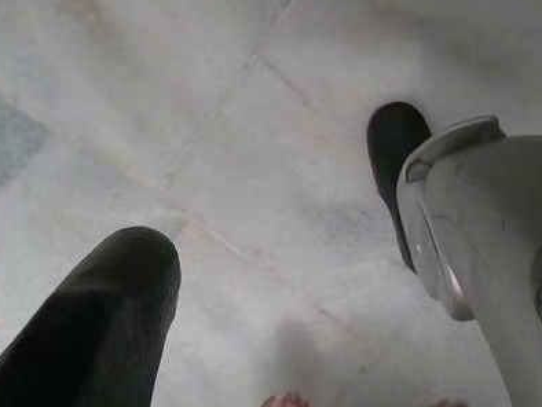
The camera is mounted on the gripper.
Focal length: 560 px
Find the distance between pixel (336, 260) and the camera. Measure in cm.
61.8 cm, roughly.

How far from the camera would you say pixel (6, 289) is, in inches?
Somewhere near 26.5 in.

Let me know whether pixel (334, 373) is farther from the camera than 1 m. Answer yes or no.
No.

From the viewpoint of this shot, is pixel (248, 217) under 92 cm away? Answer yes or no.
Yes.

